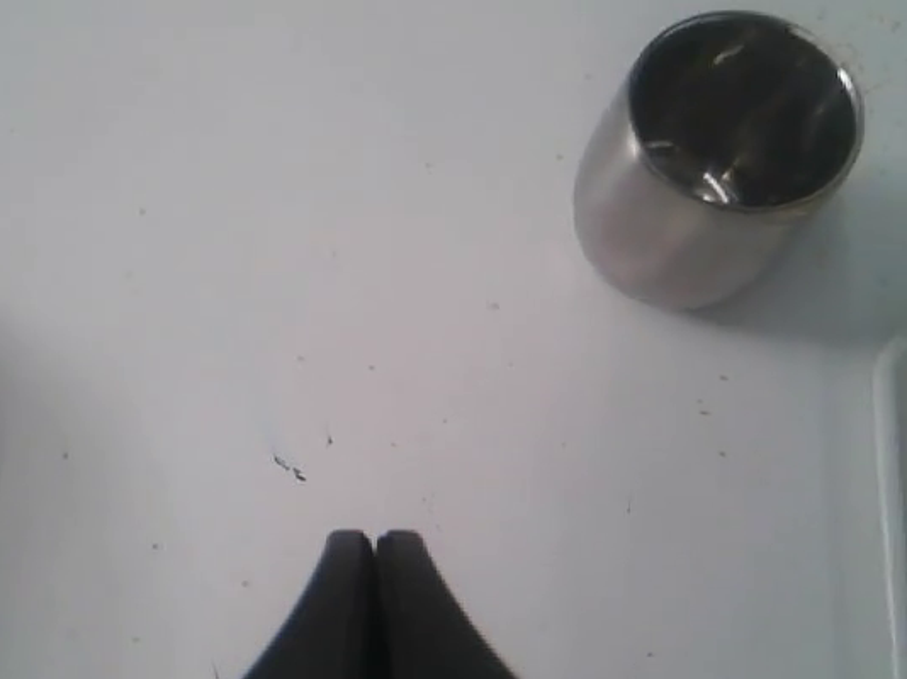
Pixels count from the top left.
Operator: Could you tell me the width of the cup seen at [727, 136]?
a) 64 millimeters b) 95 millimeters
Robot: a) 64 millimeters
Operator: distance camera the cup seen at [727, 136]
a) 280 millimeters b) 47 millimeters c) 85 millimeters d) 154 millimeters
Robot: a) 280 millimeters
